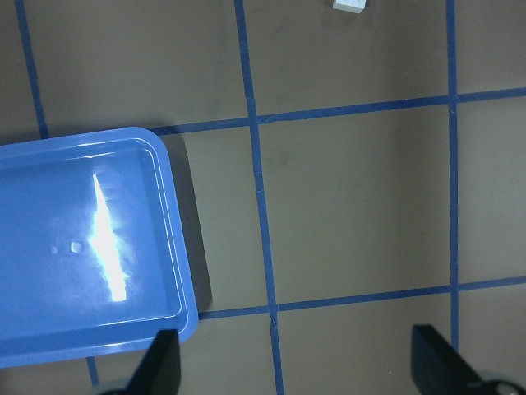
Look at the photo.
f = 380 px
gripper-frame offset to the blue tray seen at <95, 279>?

left by 23 centimetres, down by 8 centimetres and forward by 31 centimetres

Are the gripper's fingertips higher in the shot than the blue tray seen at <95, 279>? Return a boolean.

false

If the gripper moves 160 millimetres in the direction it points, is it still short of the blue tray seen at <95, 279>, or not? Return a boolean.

true

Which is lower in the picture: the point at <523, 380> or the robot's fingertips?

the point at <523, 380>

